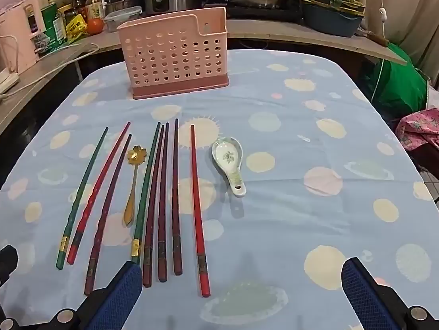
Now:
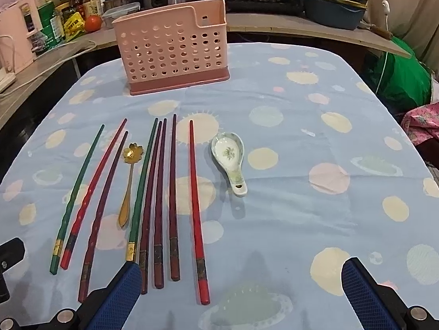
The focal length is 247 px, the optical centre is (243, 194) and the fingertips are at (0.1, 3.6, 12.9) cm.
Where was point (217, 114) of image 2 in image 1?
[218, 119]
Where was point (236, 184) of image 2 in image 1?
[236, 185]
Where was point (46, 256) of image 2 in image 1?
[52, 252]
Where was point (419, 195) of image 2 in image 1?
[409, 198]
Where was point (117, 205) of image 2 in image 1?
[122, 204]
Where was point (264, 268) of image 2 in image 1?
[261, 264]
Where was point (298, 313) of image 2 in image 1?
[293, 305]
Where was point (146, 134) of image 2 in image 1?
[149, 137]
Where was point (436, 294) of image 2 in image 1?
[425, 291]
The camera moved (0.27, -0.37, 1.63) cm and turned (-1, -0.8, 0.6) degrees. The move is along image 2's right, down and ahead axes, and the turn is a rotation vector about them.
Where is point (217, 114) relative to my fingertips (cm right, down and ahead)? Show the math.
Same point in image 1: (218, 119)
Lens distortion: small
Corrected for the turn = (218, 119) rotated by (1, 0.8, -0.6) degrees = (221, 115)
Disparity in x = 221 - 217 = 4 px, too small to triangulate
Estimated depth ≈ 33.5 cm
Right of the camera ≈ -3.6 cm
Down from the camera ≈ -11.3 cm
From the fingertips = (right, down, depth) - fingertips = (-3.6, -11.3, 33.5) - (0.1, 3.6, 12.9) = (-3.7, -14.9, 20.6) cm
Is that point where the fingertips would close? no
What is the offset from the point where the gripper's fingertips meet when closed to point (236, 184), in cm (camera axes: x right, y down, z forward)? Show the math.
Same point in image 1: (236, 185)
Lens distortion: small
Corrected for the turn = (236, 185) rotated by (1, 0.8, -0.6) degrees = (239, 181)
Disparity in x = 239 - 236 = 3 px, too small to triangulate
Estimated depth ≈ 25.7 cm
Right of the camera = (x - centre x) × depth / focal length = (236 - 243) × 25.7 / 247 = -0.7 cm
Down from the camera = (y - centre y) × depth / focal length = (184 - 194) × 25.7 / 247 = -1.0 cm
From the fingertips = (right, down, depth) - fingertips = (-0.7, -1.0, 25.7) - (0.1, 3.6, 12.9) = (-0.8, -4.6, 12.8) cm
Is that point where the fingertips would close? no
